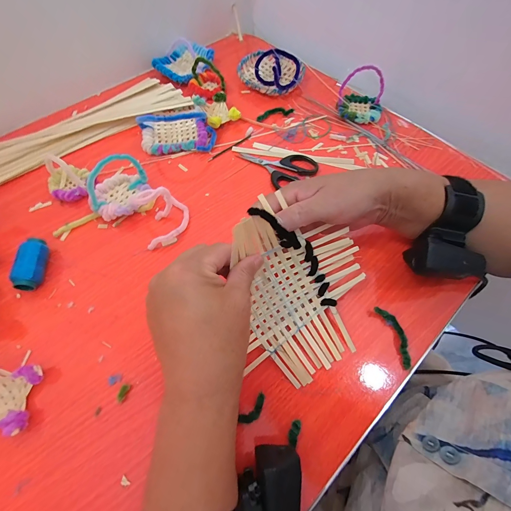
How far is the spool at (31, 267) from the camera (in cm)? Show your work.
Edges: (39, 238), (22, 290)
Physical span ≈ 5.9 cm
Span in the image = √((39 - 22)² + (290 - 238)²) = 55 px
Focal length ≈ 270 px
Distance from the camera = focal length · physical span / span in the image = 270 · 5.9 / 55 = 29.0 cm
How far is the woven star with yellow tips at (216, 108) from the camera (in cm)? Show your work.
Edges: (194, 95), (218, 128)
Physical span ≈ 6.1 cm
Span in the image = √((218 - 194)² + (128 - 95)²) = 41 px
Distance from the camera = focal length · physical span / span in the image = 270 · 6.1 / 41 = 40.2 cm
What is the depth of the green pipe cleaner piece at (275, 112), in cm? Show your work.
Edges: (256, 118), (294, 109)
Physical span ≈ 6.1 cm
Span in the image = √((294 - 256)² + (118 - 109)²) = 39 px
Distance from the camera = focal length · physical span / span in the image = 270 · 6.1 / 39 = 42.2 cm
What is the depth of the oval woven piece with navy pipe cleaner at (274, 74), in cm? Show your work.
Edges: (237, 70), (304, 70)
Physical span ≈ 11.3 cm
Span in the image = 304 - 237 = 67 px
Distance from the camera = focal length · physical span / span in the image = 270 · 11.3 / 67 = 45.5 cm
